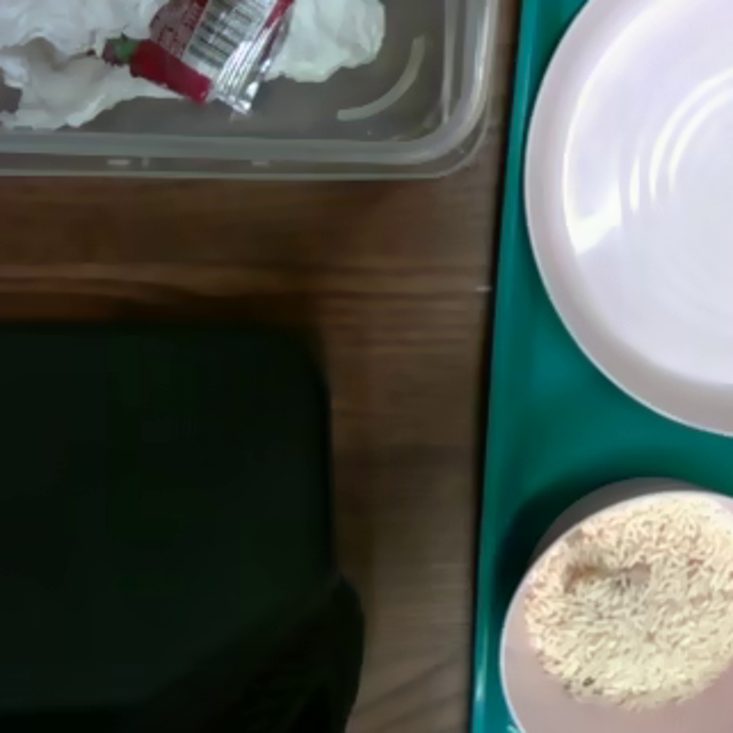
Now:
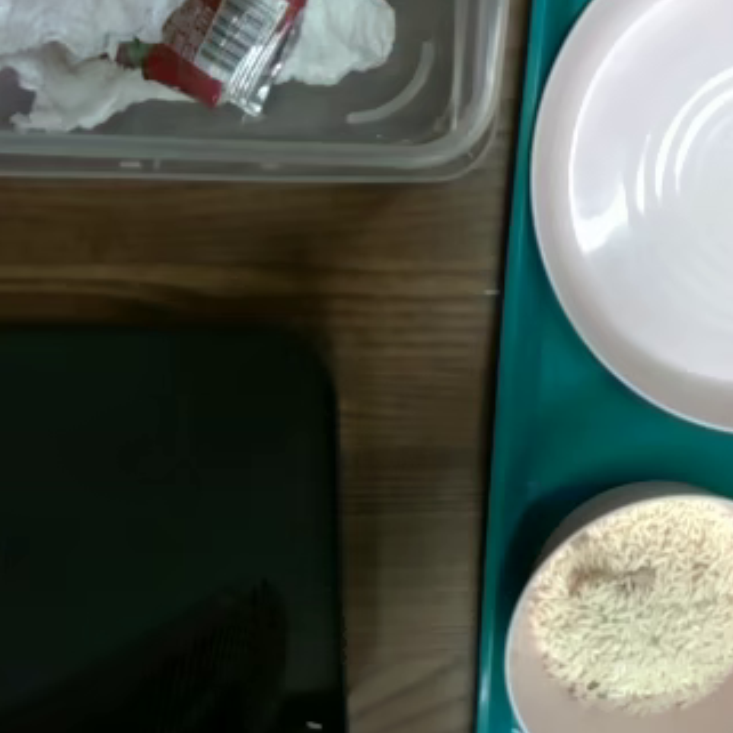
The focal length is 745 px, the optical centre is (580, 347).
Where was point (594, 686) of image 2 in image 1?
[590, 682]
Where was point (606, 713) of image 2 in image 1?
[601, 709]
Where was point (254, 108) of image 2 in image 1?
[243, 105]
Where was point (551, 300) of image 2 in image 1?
[544, 300]
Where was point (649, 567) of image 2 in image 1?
[644, 563]
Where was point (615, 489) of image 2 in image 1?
[609, 486]
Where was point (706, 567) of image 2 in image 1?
[701, 563]
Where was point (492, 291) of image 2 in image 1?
[484, 287]
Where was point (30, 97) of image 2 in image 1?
[16, 94]
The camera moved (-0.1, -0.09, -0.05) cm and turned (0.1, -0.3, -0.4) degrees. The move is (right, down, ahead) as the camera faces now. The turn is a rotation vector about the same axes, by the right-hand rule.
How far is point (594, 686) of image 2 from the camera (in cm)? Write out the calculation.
Match in image 1: (590, 682)
Lens distortion: small
Corrected for the turn = (590, 682) rotated by (-0.1, 0.3, 0.4) degrees = (592, 684)
Parallax in x = 592 − 594 = -2 px, too small to triangulate
Depth ≈ 29.2 cm
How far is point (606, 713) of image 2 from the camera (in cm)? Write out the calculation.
Match in image 1: (601, 709)
Lens distortion: small
Corrected for the turn = (601, 709) rotated by (-0.1, 0.3, 0.4) degrees = (602, 711)
Parallax in x = 602 − 606 = -4 px, too small to triangulate
Depth ≈ 29.5 cm
